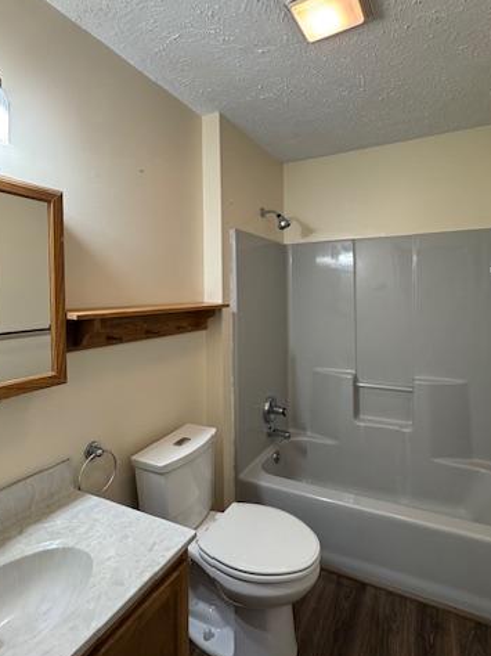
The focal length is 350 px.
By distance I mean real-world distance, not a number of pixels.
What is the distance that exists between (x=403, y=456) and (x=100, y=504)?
186 centimetres

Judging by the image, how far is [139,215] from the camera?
155cm

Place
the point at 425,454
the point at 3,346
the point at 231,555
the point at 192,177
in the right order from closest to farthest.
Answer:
the point at 3,346, the point at 231,555, the point at 192,177, the point at 425,454

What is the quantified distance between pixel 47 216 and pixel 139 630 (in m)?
1.15

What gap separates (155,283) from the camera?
1.66 m

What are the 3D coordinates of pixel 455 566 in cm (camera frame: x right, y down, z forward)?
(96, 107, 164)

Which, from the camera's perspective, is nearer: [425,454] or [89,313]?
[89,313]

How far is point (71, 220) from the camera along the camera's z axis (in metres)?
1.29

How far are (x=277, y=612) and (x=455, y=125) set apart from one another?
260 centimetres

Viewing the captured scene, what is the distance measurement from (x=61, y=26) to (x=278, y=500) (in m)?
2.30

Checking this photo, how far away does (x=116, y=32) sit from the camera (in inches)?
50.1

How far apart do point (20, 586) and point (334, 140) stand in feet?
8.16

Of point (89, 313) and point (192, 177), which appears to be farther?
point (192, 177)

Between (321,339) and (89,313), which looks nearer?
(89,313)

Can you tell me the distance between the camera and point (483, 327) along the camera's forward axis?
6.80 feet

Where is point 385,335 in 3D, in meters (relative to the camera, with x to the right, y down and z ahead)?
(0.95, 0.04, 2.35)

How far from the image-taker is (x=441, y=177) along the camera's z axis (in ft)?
6.86

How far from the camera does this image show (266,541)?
148 cm

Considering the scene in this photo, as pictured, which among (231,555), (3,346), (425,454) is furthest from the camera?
(425,454)

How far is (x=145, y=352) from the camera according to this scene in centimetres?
161

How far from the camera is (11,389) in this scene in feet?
3.53

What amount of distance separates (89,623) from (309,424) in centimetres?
200

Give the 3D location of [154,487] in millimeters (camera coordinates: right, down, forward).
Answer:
(-353, 622, 1490)
